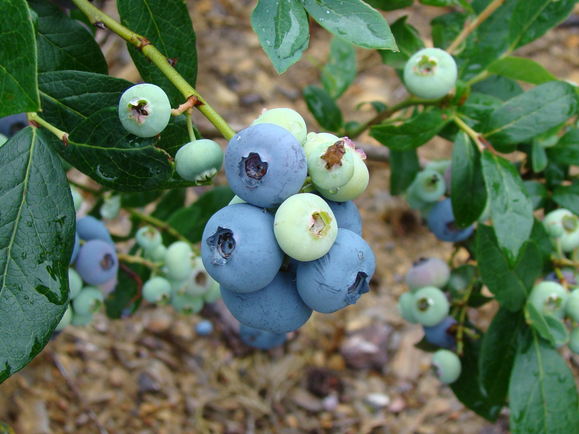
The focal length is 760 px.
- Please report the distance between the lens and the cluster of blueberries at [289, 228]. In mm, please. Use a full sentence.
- From the lens, the cluster of blueberries at [289, 228] is about 125 mm away.
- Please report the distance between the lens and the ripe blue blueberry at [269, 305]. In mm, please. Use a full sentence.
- From the lens, the ripe blue blueberry at [269, 305] is about 137 mm away.
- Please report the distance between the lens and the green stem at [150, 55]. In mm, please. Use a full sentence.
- From the lens, the green stem at [150, 55] is about 149 mm away.
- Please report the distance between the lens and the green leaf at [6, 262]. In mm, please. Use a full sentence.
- From the lens, the green leaf at [6, 262] is about 146 mm away.
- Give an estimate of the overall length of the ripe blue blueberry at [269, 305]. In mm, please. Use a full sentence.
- The maximum extent of the ripe blue blueberry at [269, 305] is roughly 16 mm.
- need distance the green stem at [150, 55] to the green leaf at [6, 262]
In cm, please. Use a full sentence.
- As the crow flies, the green stem at [150, 55] to the green leaf at [6, 262] is 4.9 cm.
